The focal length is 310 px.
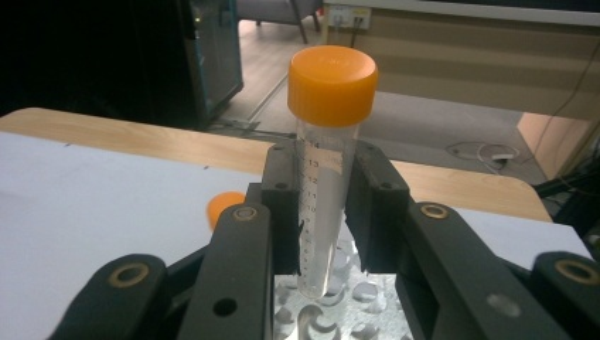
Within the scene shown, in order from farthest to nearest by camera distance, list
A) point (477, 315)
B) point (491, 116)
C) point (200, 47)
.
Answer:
point (491, 116) > point (200, 47) > point (477, 315)

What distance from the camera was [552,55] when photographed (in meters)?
1.135

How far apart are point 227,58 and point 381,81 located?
35.75 inches

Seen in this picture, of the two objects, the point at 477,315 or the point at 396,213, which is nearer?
the point at 477,315

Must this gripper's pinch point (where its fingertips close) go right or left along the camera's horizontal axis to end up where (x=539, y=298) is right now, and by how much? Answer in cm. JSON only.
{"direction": "right", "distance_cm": 3.7}

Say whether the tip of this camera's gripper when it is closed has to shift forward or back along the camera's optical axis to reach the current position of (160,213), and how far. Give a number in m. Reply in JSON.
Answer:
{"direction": "forward", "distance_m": 0.199}

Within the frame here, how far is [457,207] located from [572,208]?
1.165m

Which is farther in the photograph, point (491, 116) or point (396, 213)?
point (491, 116)

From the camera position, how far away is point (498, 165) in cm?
156.2

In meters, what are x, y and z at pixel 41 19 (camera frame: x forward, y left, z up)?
(1.061, 0.895, 0.523)

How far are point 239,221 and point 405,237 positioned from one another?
40mm

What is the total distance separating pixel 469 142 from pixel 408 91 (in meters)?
0.610

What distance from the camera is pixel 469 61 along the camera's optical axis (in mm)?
1238

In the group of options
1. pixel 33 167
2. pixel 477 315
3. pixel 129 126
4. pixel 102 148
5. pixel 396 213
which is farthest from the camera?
pixel 129 126

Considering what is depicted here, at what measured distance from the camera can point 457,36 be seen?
1203 millimetres

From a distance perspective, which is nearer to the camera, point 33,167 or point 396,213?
point 396,213

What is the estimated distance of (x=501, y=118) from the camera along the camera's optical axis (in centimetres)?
197.9

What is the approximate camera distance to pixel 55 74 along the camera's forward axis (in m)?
1.168

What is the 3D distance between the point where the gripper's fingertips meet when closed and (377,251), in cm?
3.8

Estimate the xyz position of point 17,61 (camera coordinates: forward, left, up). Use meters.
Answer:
(1.080, 0.995, 0.382)

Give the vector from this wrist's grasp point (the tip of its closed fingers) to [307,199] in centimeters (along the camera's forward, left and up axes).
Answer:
(-3.0, 0.7, -0.1)

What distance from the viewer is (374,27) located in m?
1.279

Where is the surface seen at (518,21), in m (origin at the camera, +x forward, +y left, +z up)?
(1.113, -0.798, 0.539)

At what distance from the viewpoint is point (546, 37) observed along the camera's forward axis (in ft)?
3.646

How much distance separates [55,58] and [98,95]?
189 mm

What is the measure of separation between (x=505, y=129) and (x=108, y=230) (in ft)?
7.041

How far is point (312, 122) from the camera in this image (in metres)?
0.063
